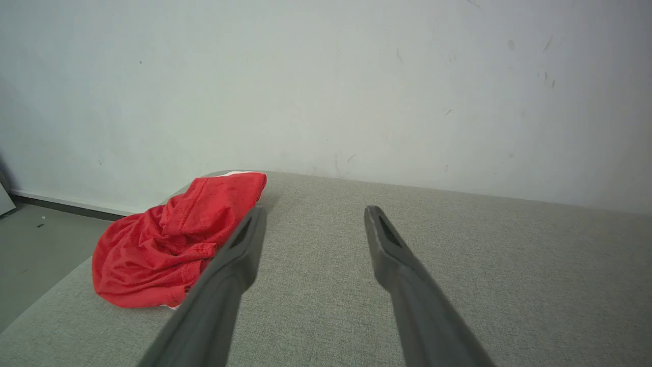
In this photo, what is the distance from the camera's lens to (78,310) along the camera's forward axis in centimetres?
25.6

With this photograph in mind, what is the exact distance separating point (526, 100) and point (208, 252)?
0.622m

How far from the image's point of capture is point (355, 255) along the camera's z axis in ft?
0.990

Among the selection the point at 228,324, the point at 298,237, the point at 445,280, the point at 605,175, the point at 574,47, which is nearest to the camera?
the point at 228,324

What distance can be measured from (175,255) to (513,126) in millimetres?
644

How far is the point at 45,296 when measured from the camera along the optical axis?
280 millimetres

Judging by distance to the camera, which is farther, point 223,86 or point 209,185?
point 223,86

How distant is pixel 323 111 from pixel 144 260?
45.5cm

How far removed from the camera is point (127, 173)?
2.778ft

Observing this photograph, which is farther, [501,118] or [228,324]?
[501,118]

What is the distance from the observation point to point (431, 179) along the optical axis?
61.7cm

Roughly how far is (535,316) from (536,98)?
44.4cm

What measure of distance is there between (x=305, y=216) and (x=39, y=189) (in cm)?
134.3

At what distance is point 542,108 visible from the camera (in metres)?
0.492

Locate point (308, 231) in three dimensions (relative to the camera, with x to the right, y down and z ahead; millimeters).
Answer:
(-21, 73, 343)

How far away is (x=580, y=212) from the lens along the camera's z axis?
1.344 feet

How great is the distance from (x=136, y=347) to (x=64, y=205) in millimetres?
1224

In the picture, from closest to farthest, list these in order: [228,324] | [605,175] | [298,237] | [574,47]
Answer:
[228,324], [298,237], [574,47], [605,175]

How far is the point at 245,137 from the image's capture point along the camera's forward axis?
681 millimetres

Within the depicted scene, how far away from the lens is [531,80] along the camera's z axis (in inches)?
18.72

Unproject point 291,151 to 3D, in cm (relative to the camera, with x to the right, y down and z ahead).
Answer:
(-8.6, -6.8, 67.0)

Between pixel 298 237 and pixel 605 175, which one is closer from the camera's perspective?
pixel 298 237

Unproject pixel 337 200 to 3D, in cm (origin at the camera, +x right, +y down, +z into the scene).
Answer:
(2.2, 3.8, 42.2)
